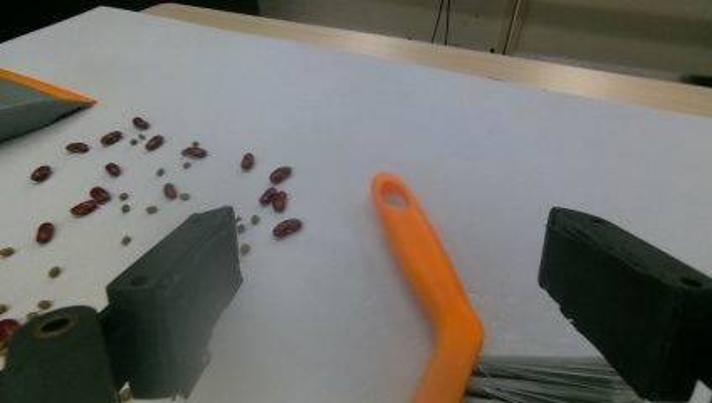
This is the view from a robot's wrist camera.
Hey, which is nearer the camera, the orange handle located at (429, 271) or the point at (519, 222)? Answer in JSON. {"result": "orange handle located at (429, 271)"}
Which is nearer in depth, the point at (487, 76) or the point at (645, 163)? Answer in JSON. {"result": "point at (645, 163)"}
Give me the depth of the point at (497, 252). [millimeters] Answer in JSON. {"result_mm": 196}
